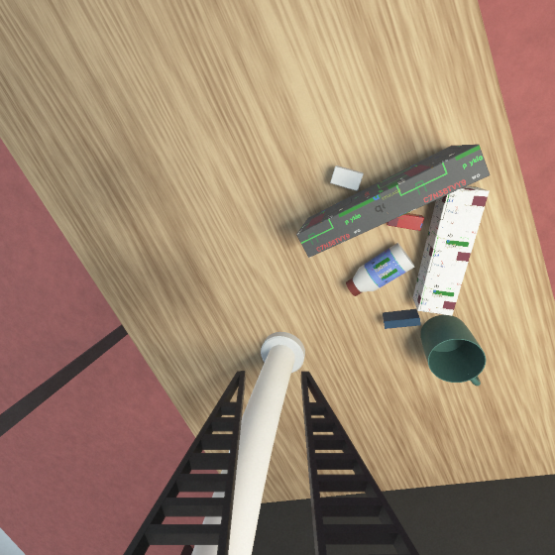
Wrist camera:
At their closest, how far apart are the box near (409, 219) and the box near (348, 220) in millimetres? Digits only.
10
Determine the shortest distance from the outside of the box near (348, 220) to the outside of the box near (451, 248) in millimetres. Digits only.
7
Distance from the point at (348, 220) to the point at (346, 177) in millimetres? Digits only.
97
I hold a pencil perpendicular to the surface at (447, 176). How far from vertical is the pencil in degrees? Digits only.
0
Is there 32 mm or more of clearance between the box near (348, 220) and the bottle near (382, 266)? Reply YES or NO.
YES.
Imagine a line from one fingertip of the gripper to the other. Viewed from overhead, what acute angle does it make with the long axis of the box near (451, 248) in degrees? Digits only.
87
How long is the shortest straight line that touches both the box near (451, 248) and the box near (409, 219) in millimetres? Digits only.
15
